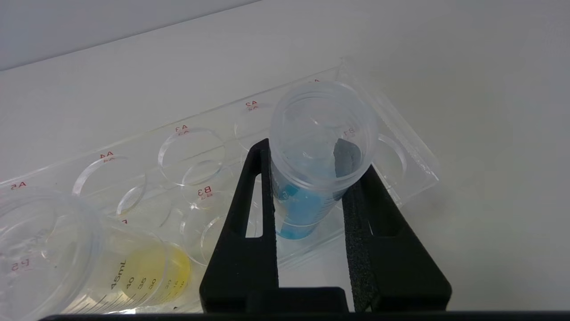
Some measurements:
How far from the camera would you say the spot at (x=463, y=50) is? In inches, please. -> The camera sees the spot at (x=463, y=50) at a depth of 11.3 in.
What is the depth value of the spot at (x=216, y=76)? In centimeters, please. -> Measured from the camera, the spot at (x=216, y=76) is 26.1 cm away.
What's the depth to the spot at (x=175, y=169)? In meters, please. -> The depth of the spot at (x=175, y=169) is 0.213 m.
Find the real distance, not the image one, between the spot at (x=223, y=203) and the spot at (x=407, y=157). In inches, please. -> Taking depth into account, the spot at (x=223, y=203) and the spot at (x=407, y=157) are 5.7 in apart.
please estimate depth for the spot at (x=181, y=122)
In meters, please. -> The range from the camera to the spot at (x=181, y=122) is 0.235 m.
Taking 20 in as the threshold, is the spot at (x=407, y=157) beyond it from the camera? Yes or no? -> no
